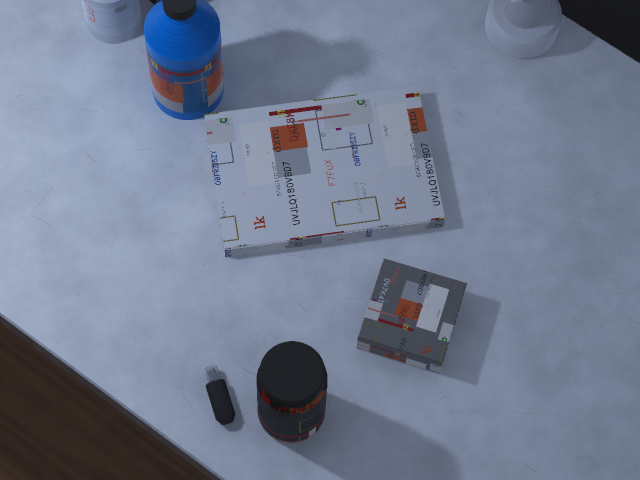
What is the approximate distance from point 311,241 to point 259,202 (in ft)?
0.20

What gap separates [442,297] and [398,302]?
40 mm

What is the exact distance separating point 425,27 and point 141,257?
1.204 feet

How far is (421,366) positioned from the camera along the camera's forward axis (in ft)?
5.10

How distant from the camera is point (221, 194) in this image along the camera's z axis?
1605mm

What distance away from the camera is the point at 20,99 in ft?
5.44

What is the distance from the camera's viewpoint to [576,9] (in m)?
2.02

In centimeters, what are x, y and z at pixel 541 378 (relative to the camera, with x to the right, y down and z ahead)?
(20.1, 12.5, 155.8)

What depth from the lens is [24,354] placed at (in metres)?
2.48

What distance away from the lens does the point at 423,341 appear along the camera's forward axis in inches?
60.55

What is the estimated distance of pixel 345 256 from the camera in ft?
5.25

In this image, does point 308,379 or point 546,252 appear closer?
point 308,379

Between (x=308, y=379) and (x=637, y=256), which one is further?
(x=637, y=256)

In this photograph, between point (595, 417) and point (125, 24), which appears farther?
point (125, 24)

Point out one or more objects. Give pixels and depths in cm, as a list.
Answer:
- jar (291, 391): 143.0 cm
- book (323, 171): 161.6 cm

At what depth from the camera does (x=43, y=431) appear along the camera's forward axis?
2.44m

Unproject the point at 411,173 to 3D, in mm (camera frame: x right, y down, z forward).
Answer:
(86, -63, 1617)

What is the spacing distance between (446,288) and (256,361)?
0.605 ft
